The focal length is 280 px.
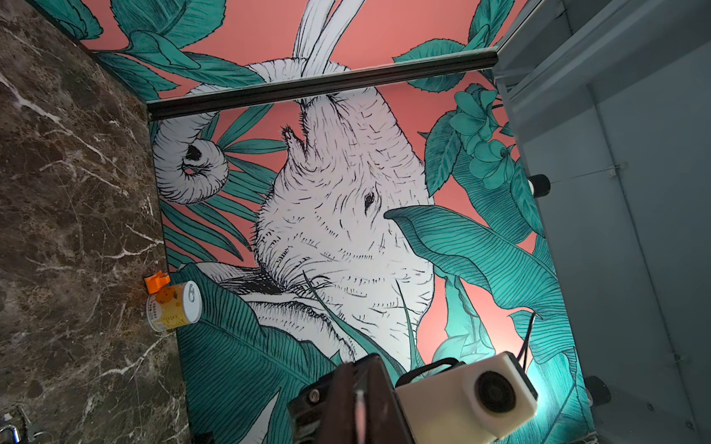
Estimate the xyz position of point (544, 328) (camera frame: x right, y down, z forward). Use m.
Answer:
(0.506, 0.266, 0.764)

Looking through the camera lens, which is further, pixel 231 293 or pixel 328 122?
pixel 328 122

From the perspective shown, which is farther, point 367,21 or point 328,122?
point 328,122

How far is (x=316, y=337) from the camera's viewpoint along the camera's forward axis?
70.3 cm

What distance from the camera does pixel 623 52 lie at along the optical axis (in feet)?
6.547

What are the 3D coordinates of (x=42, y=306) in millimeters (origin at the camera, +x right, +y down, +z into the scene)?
(-358, 90, 330)

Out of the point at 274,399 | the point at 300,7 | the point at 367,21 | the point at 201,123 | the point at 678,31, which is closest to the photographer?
the point at 300,7

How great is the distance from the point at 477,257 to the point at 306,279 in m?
0.456

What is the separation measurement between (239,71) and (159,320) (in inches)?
20.75

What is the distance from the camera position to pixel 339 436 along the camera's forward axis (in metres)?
0.066

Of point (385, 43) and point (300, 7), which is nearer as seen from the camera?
point (300, 7)

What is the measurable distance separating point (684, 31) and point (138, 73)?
295.2cm

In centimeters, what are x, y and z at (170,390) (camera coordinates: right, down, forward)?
(-34.3, 29.2, 53.9)

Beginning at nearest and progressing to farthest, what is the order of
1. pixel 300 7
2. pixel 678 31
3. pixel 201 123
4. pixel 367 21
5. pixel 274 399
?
pixel 300 7
pixel 367 21
pixel 274 399
pixel 201 123
pixel 678 31

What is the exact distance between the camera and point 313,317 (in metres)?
0.708

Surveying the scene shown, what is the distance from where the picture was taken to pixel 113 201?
48.1 centimetres

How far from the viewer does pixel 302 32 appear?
1.997ft

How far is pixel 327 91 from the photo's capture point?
0.777 meters

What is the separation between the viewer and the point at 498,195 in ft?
2.593

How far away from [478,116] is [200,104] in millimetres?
759

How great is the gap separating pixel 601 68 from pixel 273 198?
2.738 meters

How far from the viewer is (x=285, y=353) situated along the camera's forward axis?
2.268 feet

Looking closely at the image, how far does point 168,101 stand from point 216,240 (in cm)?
34.3
